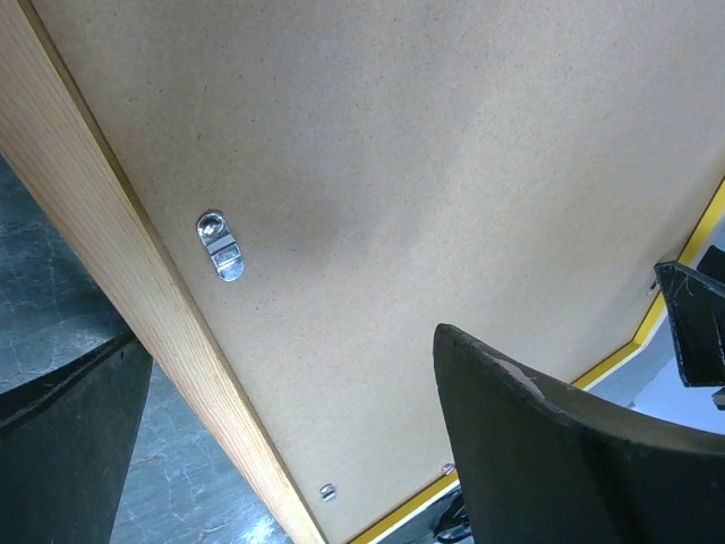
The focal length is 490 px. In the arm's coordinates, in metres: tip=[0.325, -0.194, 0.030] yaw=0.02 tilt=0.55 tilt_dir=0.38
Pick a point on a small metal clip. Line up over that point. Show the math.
Small metal clip: pixel (216, 238)
Where the gripper would land: (266, 304)
Error right in the picture ≈ -0.014 m
Error up in the picture ≈ 0.032 m
Picture right, in the arm's axes = (cos(yaw), sin(yaw)) = (cos(0.02), sin(0.02)) = (1.000, 0.020)
Picture up, in the arm's axes = (-sin(yaw), cos(yaw)) = (-0.020, 1.000)
Move = error right * picture right + error up * picture up = -0.014 * (1.000, 0.020) + 0.032 * (-0.020, 1.000) = (-0.015, 0.032) m
New position = tip + move = (0.325, -0.194) + (-0.015, 0.032) = (0.310, -0.162) m
Length of the move = sqrt((-0.015)^2 + 0.032^2) = 0.035 m
Lined up before the move (within 0.02 m)? 0.035 >= 0.02, so no
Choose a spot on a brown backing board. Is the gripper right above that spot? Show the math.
Brown backing board: pixel (457, 158)
Where the gripper would land: (266, 304)
Error right in the picture ≈ 0.072 m
Error up in the picture ≈ 0.035 m
Picture right, in the arm's axes = (cos(yaw), sin(yaw)) = (cos(0.02), sin(0.02)) = (1.000, 0.020)
Picture up, in the arm's axes = (-sin(yaw), cos(yaw)) = (-0.020, 1.000)
Move = error right * picture right + error up * picture up = 0.072 * (1.000, 0.020) + 0.035 * (-0.020, 1.000) = (0.071, 0.036) m
New position = tip + move = (0.325, -0.194) + (0.071, 0.036) = (0.396, -0.158) m
Length of the move = sqrt(0.071^2 + 0.036^2) = 0.080 m
Lined up (within 0.02 m)? 0.080 >= 0.02, so no
